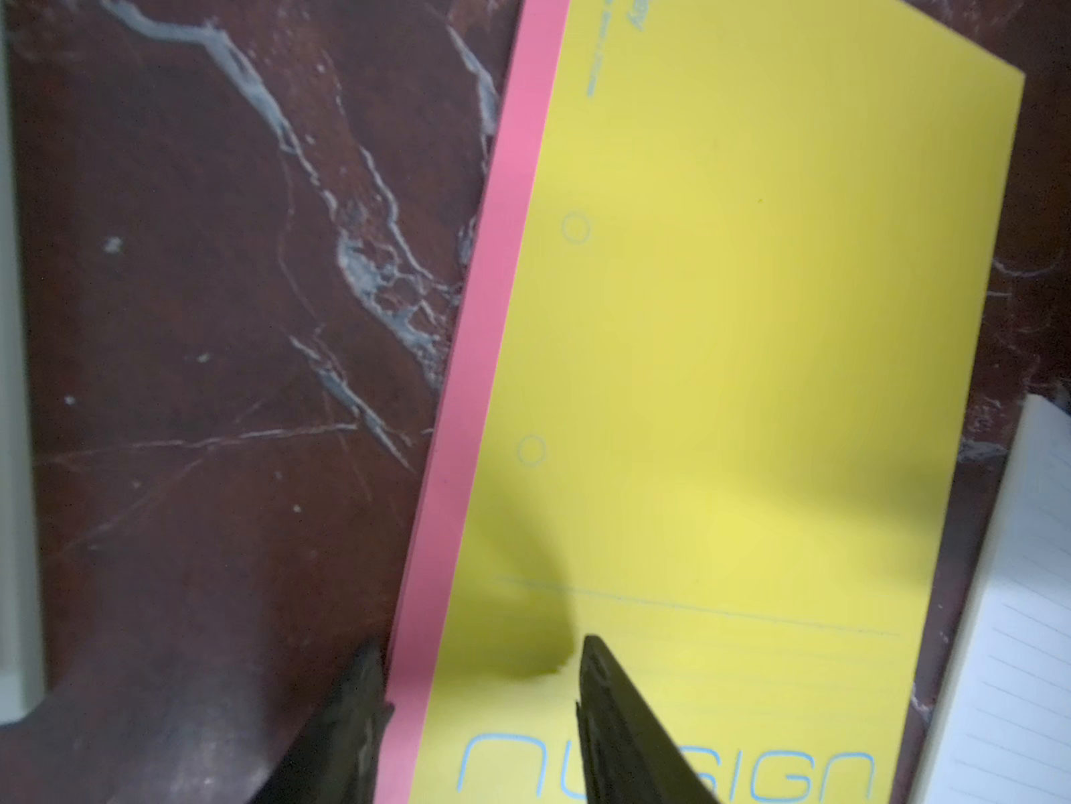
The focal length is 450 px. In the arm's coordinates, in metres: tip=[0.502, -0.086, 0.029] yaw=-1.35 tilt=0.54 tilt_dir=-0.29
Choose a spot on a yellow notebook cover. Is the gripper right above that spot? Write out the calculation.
Yellow notebook cover: at (703, 509)
Spot straight below the gripper: (473, 641)
Gap right in the image ≈ 0.059 m
Gap up in the image ≈ 0.025 m
Image right, in the arm's axes = (cos(yaw), sin(yaw)) = (cos(-1.35), sin(-1.35)) = (0.219, -0.976)
Image up, in the arm's axes = (-sin(yaw), cos(yaw)) = (0.976, 0.219)
Move = gap right × image right + gap up × image up = 0.059 × (0.219, -0.976) + 0.025 × (0.976, 0.219) = (0.037, -0.052) m
New position = tip + move = (0.502, -0.086) + (0.037, -0.052) = (0.539, -0.138) m
Length of the move = √(0.037² + (-0.052)²) = 0.064 m
Lined up (within 0.02 m)? 0.064 ≥ 0.02, so no
